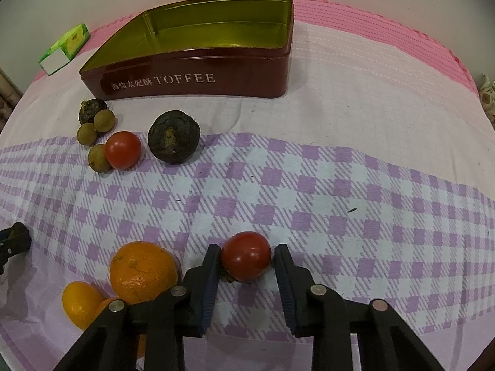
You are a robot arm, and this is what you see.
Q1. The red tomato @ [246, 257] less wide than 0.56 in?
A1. nope

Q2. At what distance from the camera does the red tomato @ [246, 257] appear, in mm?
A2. 102 mm

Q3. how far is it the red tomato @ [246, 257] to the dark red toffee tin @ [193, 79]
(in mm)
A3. 152 mm

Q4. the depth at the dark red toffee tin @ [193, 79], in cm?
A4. 15.8 cm

